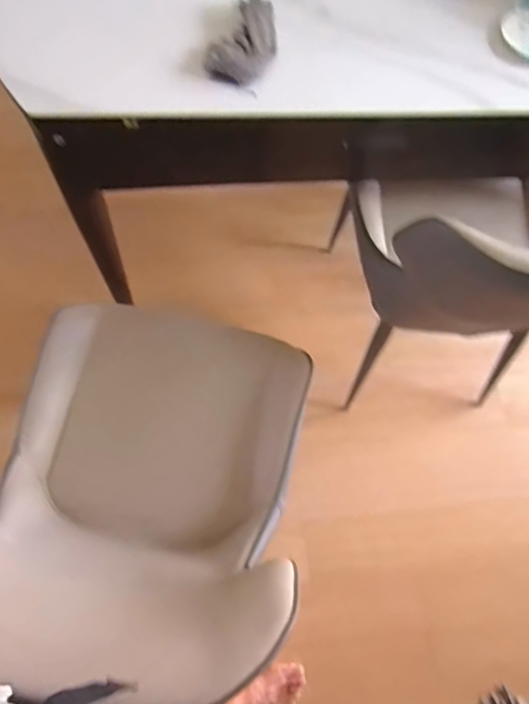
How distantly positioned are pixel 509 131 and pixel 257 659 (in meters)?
0.85

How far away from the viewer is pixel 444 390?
142.1cm

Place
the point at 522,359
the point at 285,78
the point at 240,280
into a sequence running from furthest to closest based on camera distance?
the point at 240,280 → the point at 522,359 → the point at 285,78

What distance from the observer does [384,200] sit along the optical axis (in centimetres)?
108.0

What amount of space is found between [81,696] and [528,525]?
3.873ft

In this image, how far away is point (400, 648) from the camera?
1.19 m

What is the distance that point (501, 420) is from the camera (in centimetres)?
136.2

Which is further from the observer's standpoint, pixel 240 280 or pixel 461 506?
pixel 240 280

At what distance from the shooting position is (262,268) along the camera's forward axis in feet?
5.12

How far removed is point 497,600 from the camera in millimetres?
1219

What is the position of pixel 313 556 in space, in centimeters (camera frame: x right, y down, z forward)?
(11.8, 48.8, 122.9)

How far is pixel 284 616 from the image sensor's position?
53.0 centimetres

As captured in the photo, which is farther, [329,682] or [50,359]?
[329,682]

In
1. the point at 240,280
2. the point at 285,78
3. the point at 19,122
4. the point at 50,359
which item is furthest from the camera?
the point at 19,122

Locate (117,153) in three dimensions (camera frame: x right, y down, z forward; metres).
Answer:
(-0.233, -0.315, 0.832)

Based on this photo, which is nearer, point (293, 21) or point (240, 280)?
point (293, 21)

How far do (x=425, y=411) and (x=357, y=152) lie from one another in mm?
757

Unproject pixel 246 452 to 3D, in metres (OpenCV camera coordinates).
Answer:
(-0.033, 0.181, 0.935)

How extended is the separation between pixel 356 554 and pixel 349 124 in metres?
0.94

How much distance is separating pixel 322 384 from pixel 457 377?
0.37 m

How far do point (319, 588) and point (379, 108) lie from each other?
1017 millimetres

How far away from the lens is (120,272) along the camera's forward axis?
3.429 ft

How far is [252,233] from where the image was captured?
1.55 metres
